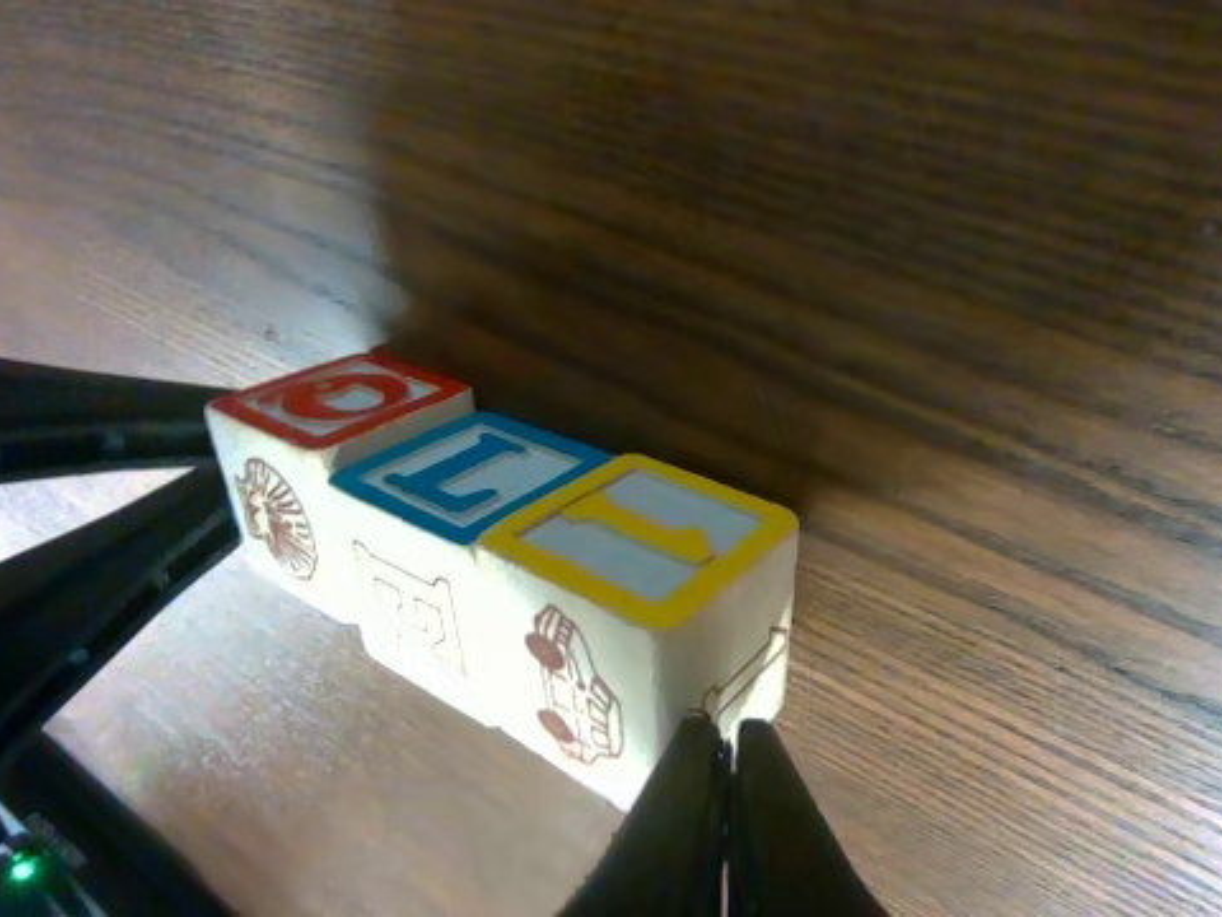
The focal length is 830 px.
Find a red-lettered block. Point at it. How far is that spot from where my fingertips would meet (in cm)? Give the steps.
Where the fingertips would meet: at (719, 759), depth: about 9.5 cm
Red-lettered block: at (334, 411), depth: about 12.5 cm
Forward = object depth - fingertip depth = 12.5 - 9.5 = 3.0 cm
Right of the fingertips: about -5.9 cm
Down from the fingertips: about -4.2 cm
Total distance = sqrt(forward^2 + right^2 + down^2) = sqrt(3.0^2 + (-5.9)^2 + (-4.2)^2) = 7.8 cm
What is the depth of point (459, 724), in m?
0.19
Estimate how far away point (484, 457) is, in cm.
12.0
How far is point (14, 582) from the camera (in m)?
0.13
